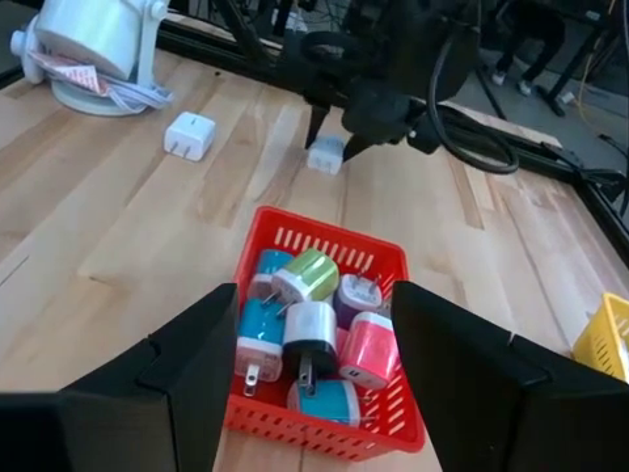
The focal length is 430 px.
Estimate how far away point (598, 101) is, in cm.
371.6
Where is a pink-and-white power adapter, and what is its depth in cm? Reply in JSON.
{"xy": [370, 353], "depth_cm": 24.0}
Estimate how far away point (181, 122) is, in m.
0.43
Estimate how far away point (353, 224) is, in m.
0.42
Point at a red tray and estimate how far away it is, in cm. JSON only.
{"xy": [285, 231], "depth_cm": 31.4}
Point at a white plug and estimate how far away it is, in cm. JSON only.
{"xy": [189, 133], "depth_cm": 41.9}
